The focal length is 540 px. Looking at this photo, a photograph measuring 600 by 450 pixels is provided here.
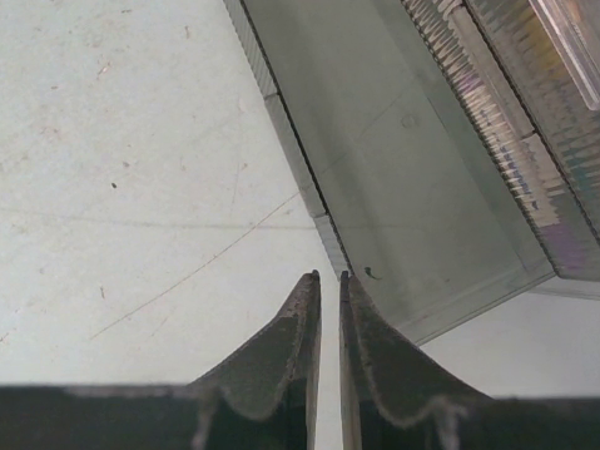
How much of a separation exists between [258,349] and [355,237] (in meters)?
0.252

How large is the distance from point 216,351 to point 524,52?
23.2 centimetres

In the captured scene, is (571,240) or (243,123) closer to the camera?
(571,240)

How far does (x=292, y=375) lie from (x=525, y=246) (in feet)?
1.014

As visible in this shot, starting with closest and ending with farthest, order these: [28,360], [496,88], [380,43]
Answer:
[496,88], [28,360], [380,43]

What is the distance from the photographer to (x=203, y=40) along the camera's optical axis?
336 mm

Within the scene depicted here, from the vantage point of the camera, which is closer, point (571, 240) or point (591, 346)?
point (571, 240)

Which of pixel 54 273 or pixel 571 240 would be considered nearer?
pixel 571 240

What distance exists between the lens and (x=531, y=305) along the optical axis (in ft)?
1.157

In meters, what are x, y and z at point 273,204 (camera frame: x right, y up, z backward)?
(-0.016, 0.012, -0.336)

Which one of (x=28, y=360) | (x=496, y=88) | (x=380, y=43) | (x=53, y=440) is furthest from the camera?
(x=380, y=43)

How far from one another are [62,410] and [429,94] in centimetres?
34.5

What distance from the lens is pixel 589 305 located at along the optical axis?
0.358m

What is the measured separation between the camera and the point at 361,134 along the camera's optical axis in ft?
1.128

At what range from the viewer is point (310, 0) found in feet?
1.132

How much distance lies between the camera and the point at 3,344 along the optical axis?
0.313 meters

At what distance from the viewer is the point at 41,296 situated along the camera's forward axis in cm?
31.7

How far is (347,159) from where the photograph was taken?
34.2cm

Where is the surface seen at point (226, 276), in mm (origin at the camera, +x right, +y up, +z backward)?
(-44, -31, -330)

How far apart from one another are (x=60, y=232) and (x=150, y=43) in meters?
0.125

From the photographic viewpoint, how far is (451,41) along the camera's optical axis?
0.889 feet

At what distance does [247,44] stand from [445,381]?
27.4 cm

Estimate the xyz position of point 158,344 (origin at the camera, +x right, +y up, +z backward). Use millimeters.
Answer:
(-82, -70, -323)
